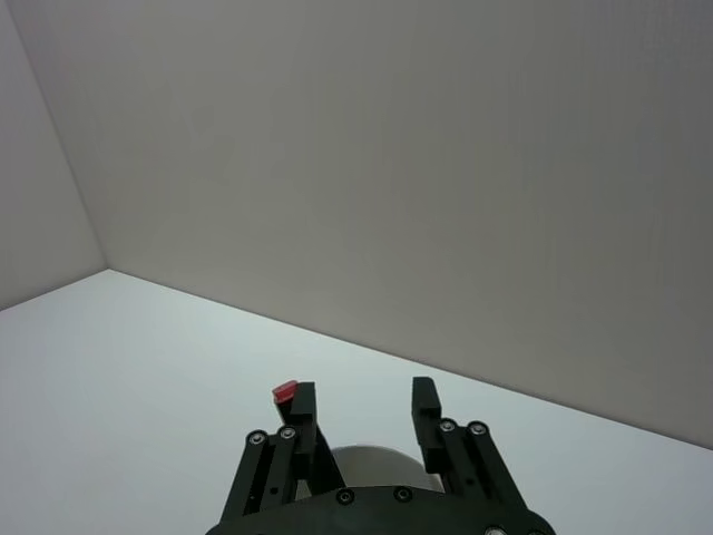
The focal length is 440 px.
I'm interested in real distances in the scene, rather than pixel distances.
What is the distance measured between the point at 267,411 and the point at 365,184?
0.765ft

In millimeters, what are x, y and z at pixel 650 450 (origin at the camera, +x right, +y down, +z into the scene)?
(222, 137, 326)

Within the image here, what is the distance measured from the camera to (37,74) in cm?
66.0

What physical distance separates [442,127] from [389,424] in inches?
9.89

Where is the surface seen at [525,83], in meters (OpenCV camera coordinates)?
(0.116, -0.125, 0.295)

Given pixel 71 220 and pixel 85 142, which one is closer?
pixel 85 142

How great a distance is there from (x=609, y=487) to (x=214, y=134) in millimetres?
494

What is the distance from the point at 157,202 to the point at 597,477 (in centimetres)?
60.4

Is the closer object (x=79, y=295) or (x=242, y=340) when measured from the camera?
(x=242, y=340)

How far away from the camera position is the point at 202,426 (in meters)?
0.409

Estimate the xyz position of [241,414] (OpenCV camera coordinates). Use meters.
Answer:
(-0.107, 0.140, 0.418)

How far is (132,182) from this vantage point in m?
0.642

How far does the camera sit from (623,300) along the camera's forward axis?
1.045 ft

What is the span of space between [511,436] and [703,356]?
14.7 cm

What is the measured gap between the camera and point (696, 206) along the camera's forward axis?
0.885ft

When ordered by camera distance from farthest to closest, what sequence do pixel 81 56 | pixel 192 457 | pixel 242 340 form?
1. pixel 81 56
2. pixel 242 340
3. pixel 192 457

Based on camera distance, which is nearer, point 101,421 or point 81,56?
point 101,421

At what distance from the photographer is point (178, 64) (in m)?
0.481

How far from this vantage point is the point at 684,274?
289 millimetres

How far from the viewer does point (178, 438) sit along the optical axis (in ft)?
1.307

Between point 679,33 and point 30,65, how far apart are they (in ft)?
2.640

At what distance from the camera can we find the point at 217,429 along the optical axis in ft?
1.323

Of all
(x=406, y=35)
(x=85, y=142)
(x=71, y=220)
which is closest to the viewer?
(x=406, y=35)
